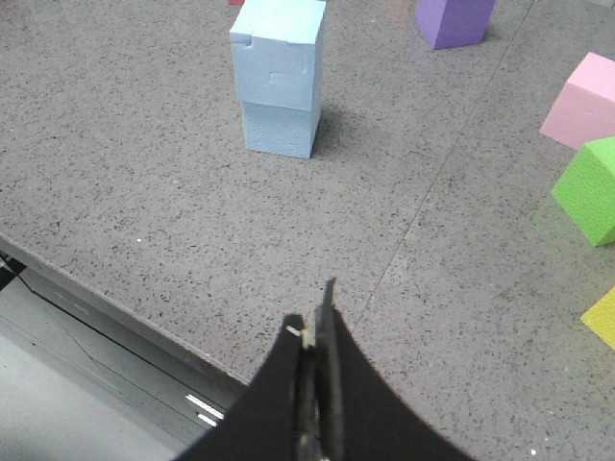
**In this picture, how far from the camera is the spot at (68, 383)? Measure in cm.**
112.1 cm.

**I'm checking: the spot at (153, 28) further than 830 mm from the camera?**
No.

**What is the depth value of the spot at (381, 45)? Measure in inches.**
21.3 in.

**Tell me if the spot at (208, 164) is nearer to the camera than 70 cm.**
Yes.

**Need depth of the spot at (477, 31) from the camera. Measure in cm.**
53.5 cm.

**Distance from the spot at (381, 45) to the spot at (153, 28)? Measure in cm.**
26.0 cm.

